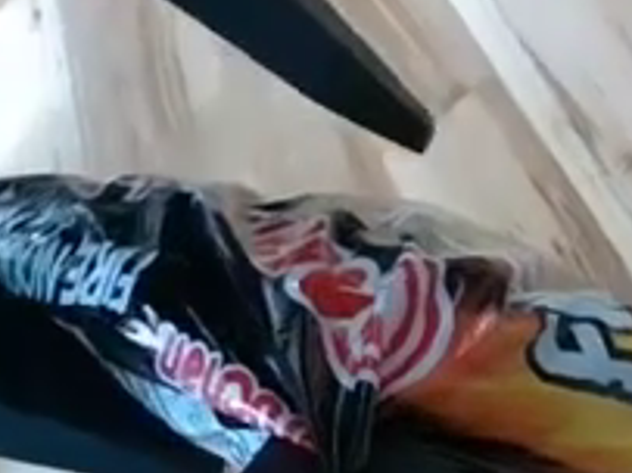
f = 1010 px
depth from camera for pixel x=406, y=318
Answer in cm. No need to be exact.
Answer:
11 cm
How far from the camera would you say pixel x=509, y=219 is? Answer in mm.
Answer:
282 mm
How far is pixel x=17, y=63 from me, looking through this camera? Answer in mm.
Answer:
526 mm
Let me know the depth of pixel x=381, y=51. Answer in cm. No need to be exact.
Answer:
35 cm
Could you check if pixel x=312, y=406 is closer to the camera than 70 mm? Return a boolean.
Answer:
false
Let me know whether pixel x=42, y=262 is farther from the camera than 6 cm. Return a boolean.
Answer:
true
